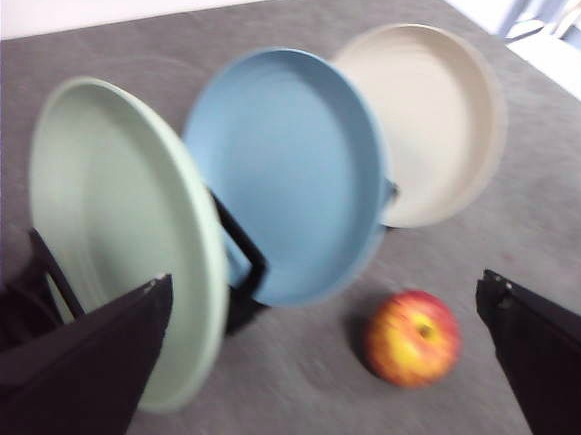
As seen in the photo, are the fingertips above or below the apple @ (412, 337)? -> Above
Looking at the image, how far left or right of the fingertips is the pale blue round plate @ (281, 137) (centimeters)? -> 3.8cm to the left
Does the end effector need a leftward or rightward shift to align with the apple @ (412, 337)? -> Right
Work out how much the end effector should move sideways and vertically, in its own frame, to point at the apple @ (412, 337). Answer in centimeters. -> 6.5cm to the right, 15.1cm down
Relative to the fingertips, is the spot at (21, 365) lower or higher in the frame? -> Lower
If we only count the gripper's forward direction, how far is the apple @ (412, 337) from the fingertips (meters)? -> 0.172m
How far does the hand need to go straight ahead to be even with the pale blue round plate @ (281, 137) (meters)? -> 0.257m
